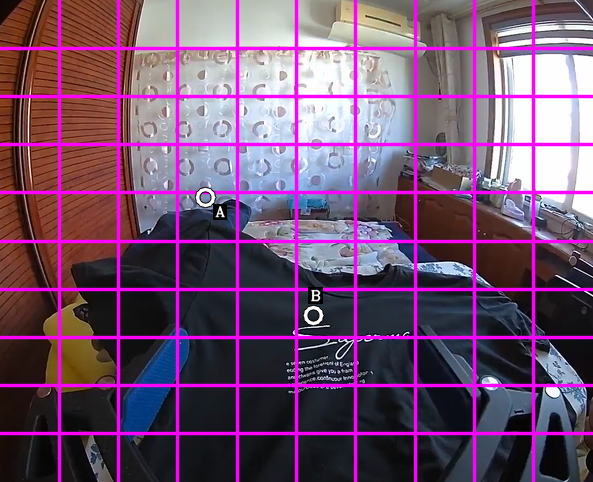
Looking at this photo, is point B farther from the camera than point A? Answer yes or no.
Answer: no
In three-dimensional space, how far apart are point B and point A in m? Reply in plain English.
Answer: About 1.81 metres apart.
